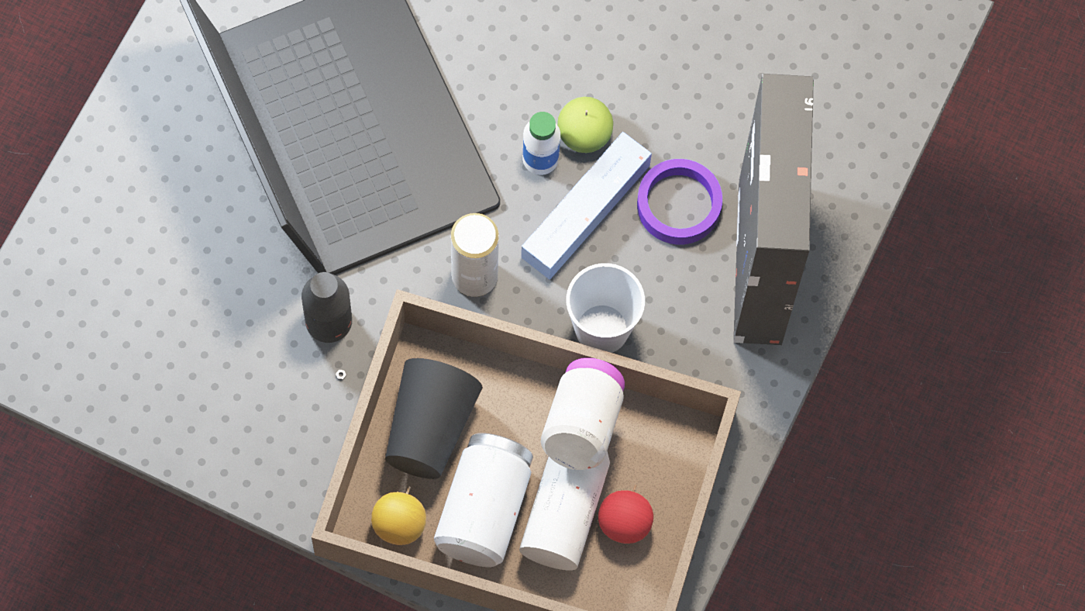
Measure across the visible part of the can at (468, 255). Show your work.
Actual span ≈ 5.1 cm
Endpoints: (451, 255), (497, 255)
Span in pixels = 497 - 451 = 46 px
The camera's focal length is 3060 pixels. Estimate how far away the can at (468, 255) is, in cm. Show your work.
Distance from the camera = focal length × actual span / span in pixels = 3060 × 5.1 / 46 = 339.3 cm
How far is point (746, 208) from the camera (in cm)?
338.7
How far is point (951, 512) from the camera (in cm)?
423.5
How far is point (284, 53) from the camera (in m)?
3.580
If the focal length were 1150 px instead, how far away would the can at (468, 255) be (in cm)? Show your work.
Distance from the camera = focal length × actual span / span in pixels = 1150 × 5.1 / 46 = 127.5 cm
